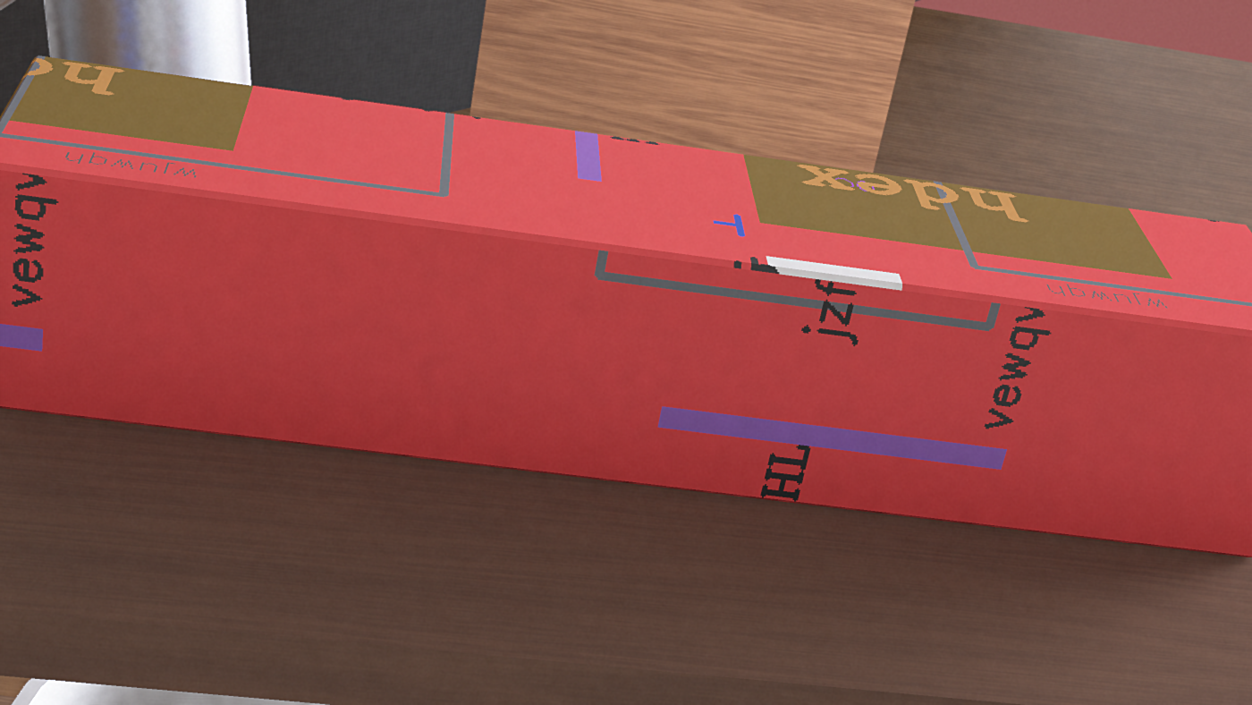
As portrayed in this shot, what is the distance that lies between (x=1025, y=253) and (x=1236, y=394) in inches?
1.55

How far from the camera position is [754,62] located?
1.90 metres

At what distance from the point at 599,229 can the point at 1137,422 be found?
0.09 m

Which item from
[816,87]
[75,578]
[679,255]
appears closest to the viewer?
[75,578]

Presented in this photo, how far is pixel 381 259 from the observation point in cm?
30.4

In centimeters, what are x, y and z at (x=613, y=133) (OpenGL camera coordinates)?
(-1.1, 20.6, -193.9)

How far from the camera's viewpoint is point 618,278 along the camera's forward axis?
0.31 m

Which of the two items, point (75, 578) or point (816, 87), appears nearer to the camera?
point (75, 578)

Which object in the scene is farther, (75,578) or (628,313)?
(628,313)

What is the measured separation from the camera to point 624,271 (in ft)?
1.01

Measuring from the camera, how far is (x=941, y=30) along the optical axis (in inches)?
196.09

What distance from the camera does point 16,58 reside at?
10.422ft

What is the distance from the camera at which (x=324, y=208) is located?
30.1 cm

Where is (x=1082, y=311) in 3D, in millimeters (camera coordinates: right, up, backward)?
(70, 6, -314)

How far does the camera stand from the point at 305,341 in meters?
0.31

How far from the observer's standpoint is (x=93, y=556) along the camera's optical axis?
11.22 inches

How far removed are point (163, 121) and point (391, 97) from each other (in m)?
3.58

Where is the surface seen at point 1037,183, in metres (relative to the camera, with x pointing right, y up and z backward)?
(0.839, 0.344, -4.198)

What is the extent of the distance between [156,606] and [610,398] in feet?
0.25

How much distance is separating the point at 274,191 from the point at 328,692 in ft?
0.24

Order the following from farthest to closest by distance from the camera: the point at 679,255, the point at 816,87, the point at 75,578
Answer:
the point at 816,87, the point at 679,255, the point at 75,578

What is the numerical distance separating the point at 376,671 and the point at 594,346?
6.2cm

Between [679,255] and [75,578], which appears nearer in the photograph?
[75,578]
